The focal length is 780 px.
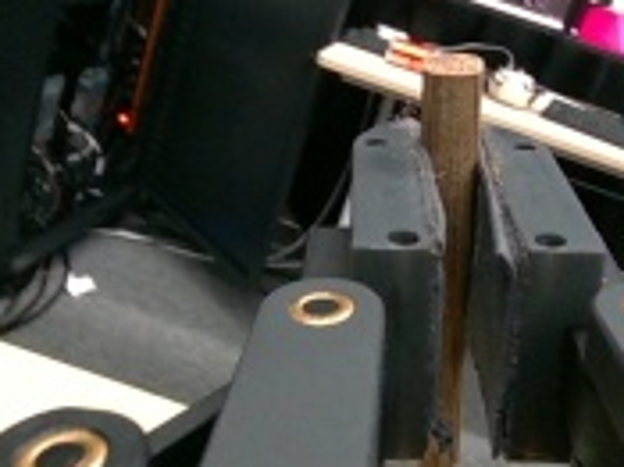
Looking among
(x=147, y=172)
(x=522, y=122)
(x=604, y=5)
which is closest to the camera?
(x=522, y=122)

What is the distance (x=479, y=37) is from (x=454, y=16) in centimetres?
8.5

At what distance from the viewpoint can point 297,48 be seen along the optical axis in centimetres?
169.0

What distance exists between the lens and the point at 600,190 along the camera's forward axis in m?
1.835

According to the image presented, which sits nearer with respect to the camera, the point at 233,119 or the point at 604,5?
the point at 604,5

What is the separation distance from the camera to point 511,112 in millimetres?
1511

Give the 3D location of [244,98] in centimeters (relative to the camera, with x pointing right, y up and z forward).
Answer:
(-15.9, 32.8, 185.9)

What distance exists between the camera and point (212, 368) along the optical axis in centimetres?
174.6

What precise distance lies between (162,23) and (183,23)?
5.4cm

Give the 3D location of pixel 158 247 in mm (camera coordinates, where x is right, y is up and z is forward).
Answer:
(-410, -33, 2161)

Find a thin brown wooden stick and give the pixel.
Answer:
(458, 254)

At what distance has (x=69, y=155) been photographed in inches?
75.38

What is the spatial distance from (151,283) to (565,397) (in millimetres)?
1948

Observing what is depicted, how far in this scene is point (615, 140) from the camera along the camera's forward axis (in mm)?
1492

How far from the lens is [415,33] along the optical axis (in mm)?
1891

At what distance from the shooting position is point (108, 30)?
2.001 m

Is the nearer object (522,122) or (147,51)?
(522,122)

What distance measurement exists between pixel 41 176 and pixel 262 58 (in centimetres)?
56.5
